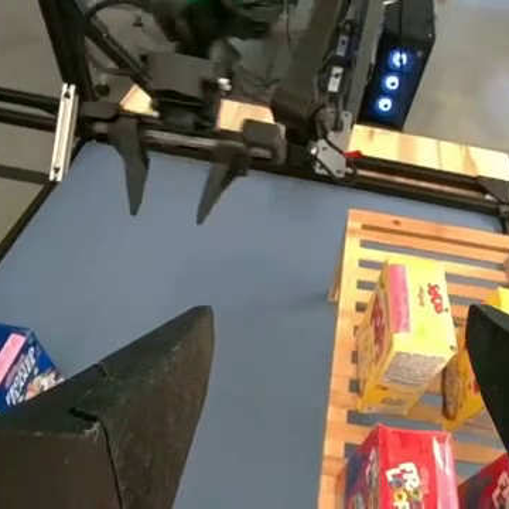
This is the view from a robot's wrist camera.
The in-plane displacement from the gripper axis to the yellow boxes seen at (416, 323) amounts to 6.0cm to the right and 9.4cm down.
